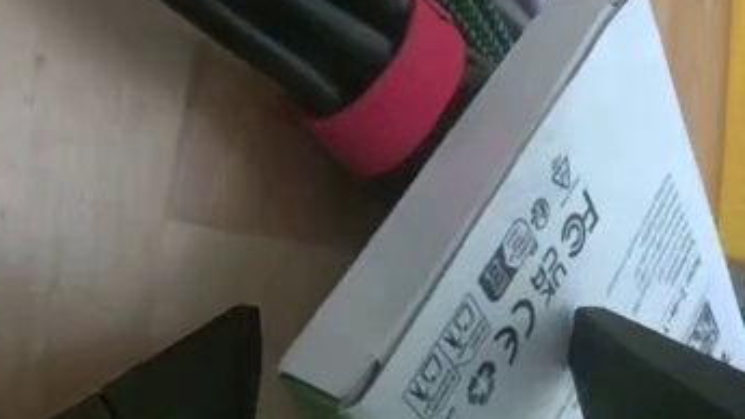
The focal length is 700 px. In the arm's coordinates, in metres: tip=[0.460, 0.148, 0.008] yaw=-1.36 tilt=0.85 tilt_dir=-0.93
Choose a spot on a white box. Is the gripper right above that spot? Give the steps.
White box: pixel (545, 316)
Where the gripper would land: (421, 331)
Gap right in the image ≈ 0.001 m
Gap up in the image ≈ 0.005 m
Image right, in the arm's axes = (cos(yaw), sin(yaw)) = (cos(-1.36), sin(-1.36)) = (0.209, -0.978)
Image up, in the arm's axes = (-sin(yaw), cos(yaw)) = (0.978, 0.209)
Move = gap right * image right + gap up * image up = 0.001 * (0.209, -0.978) + 0.005 * (0.978, 0.209) = (0.005, 0.000) m
New position = tip + move = (0.460, 0.148) + (0.005, 0.000) = (0.465, 0.148) m
Distance to move = sqrt(0.005^2 + 0.000^2) = 0.005 m
Lined up (within 0.02 m)? 0.005 < 0.02, so yes
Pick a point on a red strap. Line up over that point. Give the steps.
Red strap: pixel (391, 102)
Where the gripper would land: (421, 331)
Gap right in the image ≈ -0.015 m
Gap up in the image ≈ 0.034 m
Image right, in the arm's axes = (cos(yaw), sin(yaw)) = (cos(-1.36), sin(-1.36)) = (0.209, -0.978)
Image up, in the arm's axes = (-sin(yaw), cos(yaw)) = (0.978, 0.209)
Move = gap right * image right + gap up * image up = -0.015 * (0.209, -0.978) + 0.034 * (0.978, 0.209) = (0.030, 0.022) m
New position = tip + move = (0.460, 0.148) + (0.030, 0.022) = (0.490, 0.170) m
Distance to move = sqrt(0.030^2 + 0.022^2) = 0.037 m
Lined up before moving (within 0.02 m)? 0.037 >= 0.02, so no
